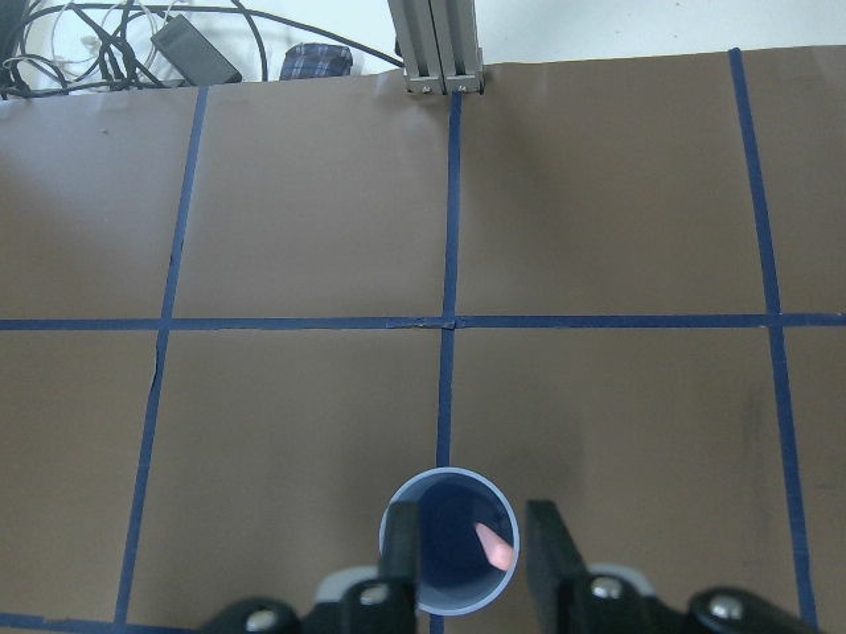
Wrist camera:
**From where this photo was taken, how far away is the cup at x=442, y=562, in cm? Leave out the unit.**
42.8

**Move the end effector until it points at the cup at x=442, y=562 — how far in each direction, sideways and vertical, in cm? Leave out the unit. Count right and up as positive.**
-0.2, -13.8

